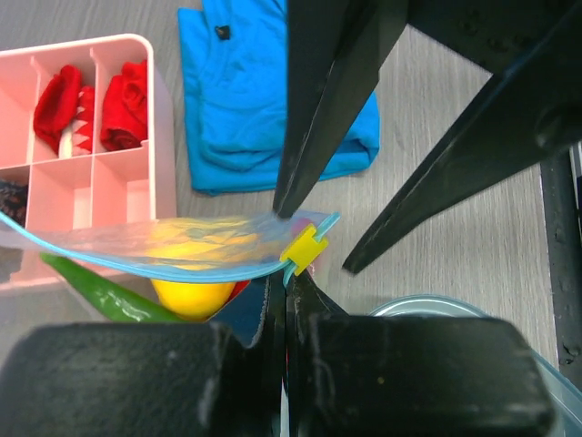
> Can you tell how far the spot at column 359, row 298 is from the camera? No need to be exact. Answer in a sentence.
The picture puts the spot at column 359, row 298 at a depth of 0.35 m.
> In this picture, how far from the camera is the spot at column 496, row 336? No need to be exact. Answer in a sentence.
The z-distance from the camera to the spot at column 496, row 336 is 0.03 m.
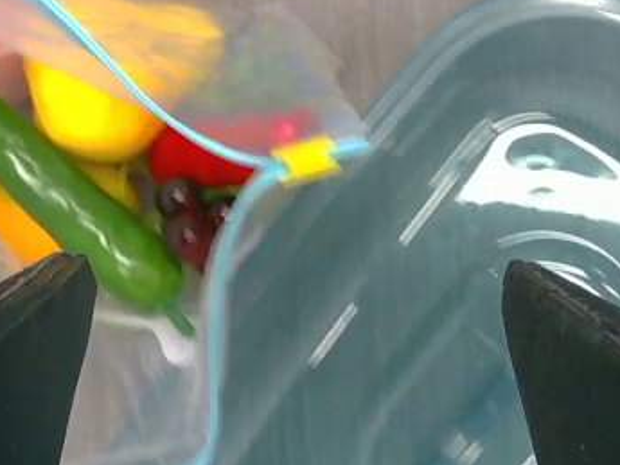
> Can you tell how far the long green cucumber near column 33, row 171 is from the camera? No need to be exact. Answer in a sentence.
The picture puts the long green cucumber near column 33, row 171 at a depth of 0.28 m.
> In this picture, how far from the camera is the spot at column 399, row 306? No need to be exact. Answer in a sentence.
The z-distance from the camera to the spot at column 399, row 306 is 0.37 m.
